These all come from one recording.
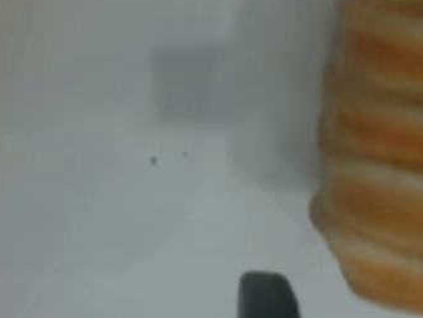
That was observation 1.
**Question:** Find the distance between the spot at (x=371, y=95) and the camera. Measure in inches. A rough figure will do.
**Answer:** 7

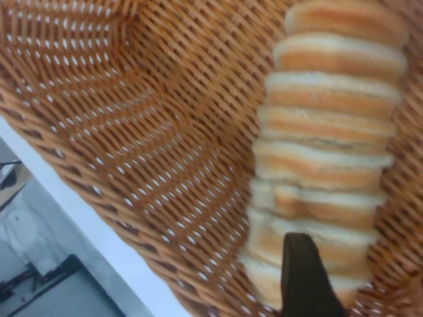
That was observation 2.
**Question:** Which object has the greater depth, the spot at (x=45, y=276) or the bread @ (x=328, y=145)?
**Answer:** spot at (x=45, y=276)

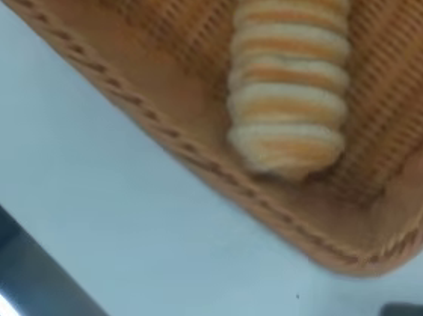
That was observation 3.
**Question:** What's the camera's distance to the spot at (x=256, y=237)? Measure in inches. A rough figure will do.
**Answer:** 21

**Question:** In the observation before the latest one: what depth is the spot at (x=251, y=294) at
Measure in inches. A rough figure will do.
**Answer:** 8

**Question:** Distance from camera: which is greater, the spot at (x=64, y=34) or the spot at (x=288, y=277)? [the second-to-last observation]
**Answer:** spot at (x=64, y=34)

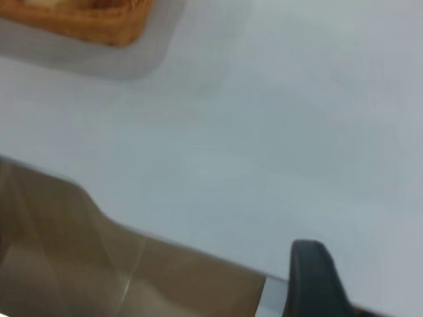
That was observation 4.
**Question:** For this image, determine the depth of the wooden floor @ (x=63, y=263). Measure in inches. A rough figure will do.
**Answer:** 55

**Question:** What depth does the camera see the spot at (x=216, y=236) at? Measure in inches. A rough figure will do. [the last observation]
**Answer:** 16

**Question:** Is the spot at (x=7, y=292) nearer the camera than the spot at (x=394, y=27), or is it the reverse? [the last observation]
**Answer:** spot at (x=394, y=27)

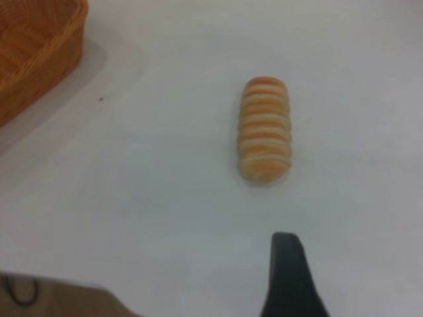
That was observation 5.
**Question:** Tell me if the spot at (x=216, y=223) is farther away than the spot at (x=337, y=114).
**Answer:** No.

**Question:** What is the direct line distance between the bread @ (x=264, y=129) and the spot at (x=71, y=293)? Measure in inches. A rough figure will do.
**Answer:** 11

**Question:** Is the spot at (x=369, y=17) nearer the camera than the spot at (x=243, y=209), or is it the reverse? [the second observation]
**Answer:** spot at (x=369, y=17)

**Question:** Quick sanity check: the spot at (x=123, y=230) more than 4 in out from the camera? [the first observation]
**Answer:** Yes.

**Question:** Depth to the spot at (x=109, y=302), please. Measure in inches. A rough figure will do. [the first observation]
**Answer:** 9

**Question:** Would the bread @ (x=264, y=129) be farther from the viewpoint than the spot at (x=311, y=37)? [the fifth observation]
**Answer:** No.

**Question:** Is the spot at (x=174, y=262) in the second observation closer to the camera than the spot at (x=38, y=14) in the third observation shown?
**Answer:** Yes.

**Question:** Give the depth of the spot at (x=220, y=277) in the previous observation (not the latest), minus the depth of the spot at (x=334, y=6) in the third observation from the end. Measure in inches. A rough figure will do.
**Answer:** 36

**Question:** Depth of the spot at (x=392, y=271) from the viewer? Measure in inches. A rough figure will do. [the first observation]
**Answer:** 7

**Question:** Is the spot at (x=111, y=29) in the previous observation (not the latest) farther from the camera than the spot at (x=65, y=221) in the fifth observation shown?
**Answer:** No.

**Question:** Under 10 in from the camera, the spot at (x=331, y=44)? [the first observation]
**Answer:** Yes.

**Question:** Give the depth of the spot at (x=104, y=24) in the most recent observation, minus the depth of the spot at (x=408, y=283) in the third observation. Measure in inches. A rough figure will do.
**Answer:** 4

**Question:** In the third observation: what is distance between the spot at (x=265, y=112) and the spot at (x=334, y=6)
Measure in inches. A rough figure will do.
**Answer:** 3

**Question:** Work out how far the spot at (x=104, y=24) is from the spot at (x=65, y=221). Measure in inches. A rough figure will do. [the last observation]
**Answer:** 13

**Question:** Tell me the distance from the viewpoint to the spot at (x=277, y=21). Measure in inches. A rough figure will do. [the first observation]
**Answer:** 8

